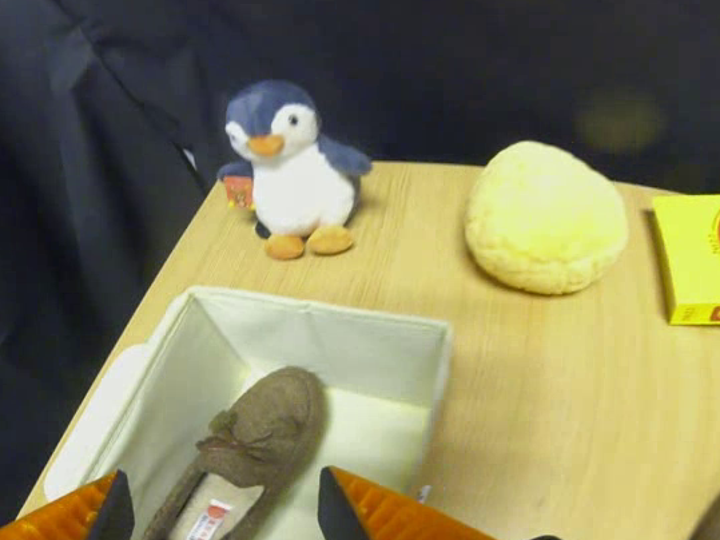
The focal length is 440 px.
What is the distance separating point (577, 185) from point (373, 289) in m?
0.264

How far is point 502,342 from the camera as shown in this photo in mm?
430

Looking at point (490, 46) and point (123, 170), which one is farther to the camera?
point (123, 170)

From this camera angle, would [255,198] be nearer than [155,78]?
Yes

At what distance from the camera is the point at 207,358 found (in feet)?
1.063

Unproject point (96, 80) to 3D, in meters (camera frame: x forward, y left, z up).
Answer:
(0.696, 0.492, 0.462)

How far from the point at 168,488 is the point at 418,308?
0.322 metres

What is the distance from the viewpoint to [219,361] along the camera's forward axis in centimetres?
34.0

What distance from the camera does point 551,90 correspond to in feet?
1.704

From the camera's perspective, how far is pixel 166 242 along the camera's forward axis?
97.2 cm

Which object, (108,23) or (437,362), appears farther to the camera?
(108,23)

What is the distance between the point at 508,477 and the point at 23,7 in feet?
3.642

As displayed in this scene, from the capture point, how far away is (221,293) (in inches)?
11.82

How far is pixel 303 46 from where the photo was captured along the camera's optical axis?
619 mm

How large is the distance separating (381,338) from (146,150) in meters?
0.814

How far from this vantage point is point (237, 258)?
564mm

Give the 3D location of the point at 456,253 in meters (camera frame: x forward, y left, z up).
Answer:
(0.518, -0.116, 0.023)

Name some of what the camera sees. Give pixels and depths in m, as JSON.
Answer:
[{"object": "storage box", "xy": [409, 342], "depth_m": 0.281}, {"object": "plush penguin", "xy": [295, 169], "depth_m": 0.476}, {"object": "wooden table", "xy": [583, 429], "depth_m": 0.352}]
